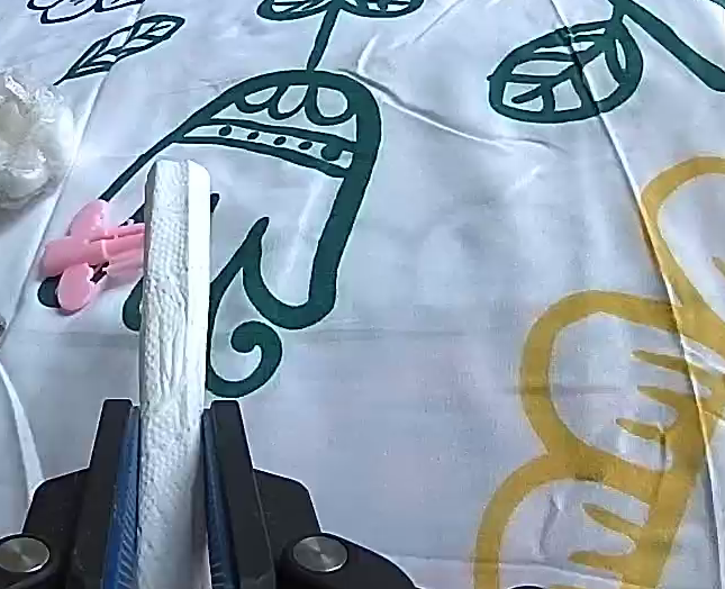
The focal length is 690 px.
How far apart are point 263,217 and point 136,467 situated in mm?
100

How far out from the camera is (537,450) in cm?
13.2

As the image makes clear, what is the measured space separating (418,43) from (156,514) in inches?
6.91

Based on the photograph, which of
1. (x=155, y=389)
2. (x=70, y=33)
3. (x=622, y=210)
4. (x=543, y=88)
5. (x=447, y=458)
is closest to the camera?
(x=155, y=389)

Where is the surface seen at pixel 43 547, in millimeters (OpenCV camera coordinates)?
(-36, 31, 71)

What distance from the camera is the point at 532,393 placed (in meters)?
0.14

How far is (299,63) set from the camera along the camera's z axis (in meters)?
0.23

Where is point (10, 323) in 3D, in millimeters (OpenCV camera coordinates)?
(-103, 10, 187)

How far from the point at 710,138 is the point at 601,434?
0.09 m

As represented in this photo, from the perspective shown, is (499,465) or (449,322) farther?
(449,322)

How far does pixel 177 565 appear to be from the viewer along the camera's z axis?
10.1 centimetres

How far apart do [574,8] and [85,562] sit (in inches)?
8.58

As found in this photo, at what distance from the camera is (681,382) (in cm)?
13.2

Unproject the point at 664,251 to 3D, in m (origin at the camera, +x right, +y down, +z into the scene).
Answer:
(0.072, -0.009, 0.152)

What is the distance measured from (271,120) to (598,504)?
0.15 m

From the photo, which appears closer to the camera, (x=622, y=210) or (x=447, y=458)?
(x=447, y=458)

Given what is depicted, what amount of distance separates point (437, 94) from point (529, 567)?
0.14 metres

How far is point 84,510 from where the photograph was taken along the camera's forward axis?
0.08 metres

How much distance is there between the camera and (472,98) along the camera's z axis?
19.9 centimetres

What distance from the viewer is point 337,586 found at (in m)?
0.07

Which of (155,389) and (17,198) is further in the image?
(17,198)

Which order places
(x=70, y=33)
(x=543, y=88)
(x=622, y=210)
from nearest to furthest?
(x=622, y=210)
(x=543, y=88)
(x=70, y=33)

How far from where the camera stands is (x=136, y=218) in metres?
0.20
